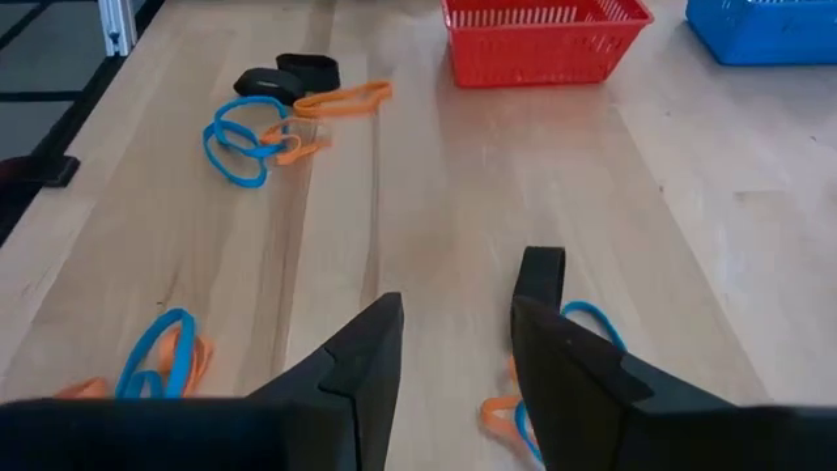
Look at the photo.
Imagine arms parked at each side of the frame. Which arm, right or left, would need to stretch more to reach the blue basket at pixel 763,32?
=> left
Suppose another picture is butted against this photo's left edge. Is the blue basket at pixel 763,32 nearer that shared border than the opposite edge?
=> no
